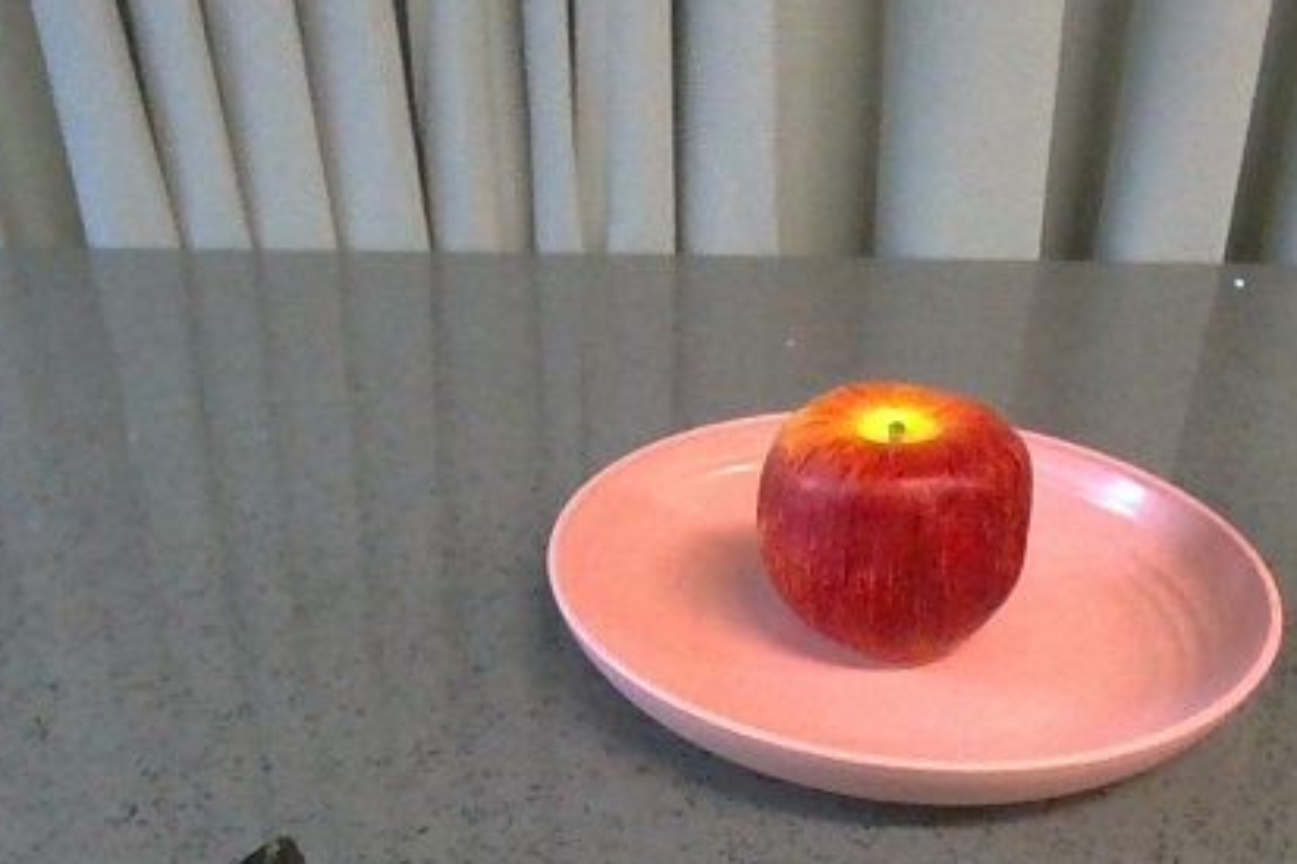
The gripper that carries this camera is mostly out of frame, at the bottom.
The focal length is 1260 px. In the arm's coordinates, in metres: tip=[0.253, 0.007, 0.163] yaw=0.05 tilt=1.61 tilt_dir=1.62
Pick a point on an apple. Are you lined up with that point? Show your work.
Apple: at (893, 523)
Going straight down, the gripper lands: below the picture
Gap right in the picture ≈ 0.040 m
Gap up in the picture ≈ 0.192 m
Picture right, in the arm's axes = (cos(yaw), sin(yaw)) = (cos(0.05), sin(0.05)) = (0.999, 0.050)
Picture up, in the arm's axes = (-sin(yaw), cos(yaw)) = (-0.050, 0.999)
Move = gap right · picture right + gap up · picture up = 0.040 · (0.999, 0.050) + 0.192 · (-0.050, 0.999) = (0.030, 0.194) m
Goal = tip + move = (0.253, 0.007) + (0.030, 0.194) = (0.283, 0.201) m
Length of the move = √(0.030² + 0.194²) = 0.196 m
Lined up (within 0.02 m)? 0.196 ≥ 0.02, so no
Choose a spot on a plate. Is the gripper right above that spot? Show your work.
Plate: at (1122, 658)
Going straight down, the gripper lands: below the picture
Gap right in the picture ≈ 0.110 m
Gap up in the picture ≈ 0.212 m
Picture right, in the arm's axes = (cos(yaw), sin(yaw)) = (cos(0.05), sin(0.05)) = (0.999, 0.050)
Picture up, in the arm's axes = (-sin(yaw), cos(yaw)) = (-0.050, 0.999)
Move = gap right · picture right + gap up · picture up = 0.110 · (0.999, 0.050) + 0.212 · (-0.050, 0.999) = (0.099, 0.217) m
Goal = tip + move = (0.253, 0.007) + (0.099, 0.217) = (0.352, 0.224) m
Length of the move = √(0.099² + 0.217²) = 0.239 m
Lined up (within 0.02 m)? 0.239 ≥ 0.02, so no
